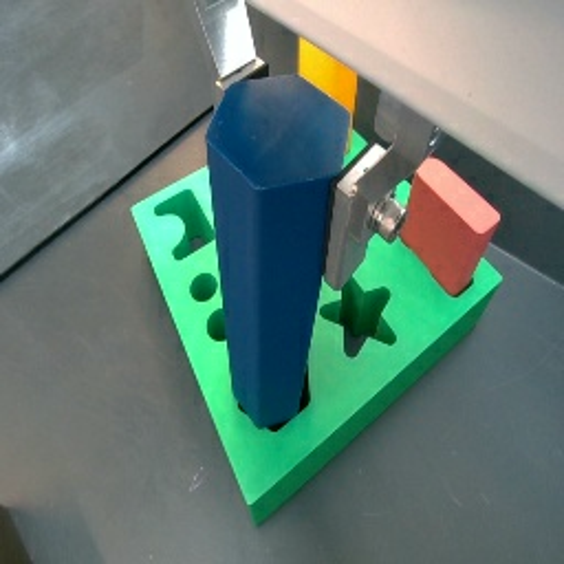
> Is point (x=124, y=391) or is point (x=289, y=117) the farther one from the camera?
point (x=124, y=391)
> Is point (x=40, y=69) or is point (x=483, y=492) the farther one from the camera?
point (x=40, y=69)
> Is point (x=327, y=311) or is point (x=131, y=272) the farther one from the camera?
point (x=131, y=272)
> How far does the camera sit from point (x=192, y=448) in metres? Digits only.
0.265
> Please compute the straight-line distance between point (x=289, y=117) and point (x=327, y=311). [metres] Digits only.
0.159
